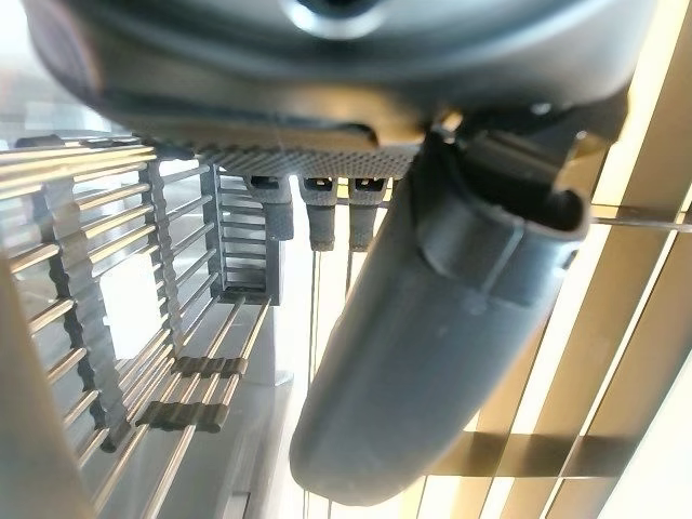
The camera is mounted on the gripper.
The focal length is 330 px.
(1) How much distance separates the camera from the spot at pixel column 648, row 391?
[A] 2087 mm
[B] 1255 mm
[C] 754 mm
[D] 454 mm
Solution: [C] 754 mm
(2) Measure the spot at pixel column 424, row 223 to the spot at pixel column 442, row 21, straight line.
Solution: 25 mm
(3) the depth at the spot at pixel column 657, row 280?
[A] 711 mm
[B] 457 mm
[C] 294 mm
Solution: [A] 711 mm
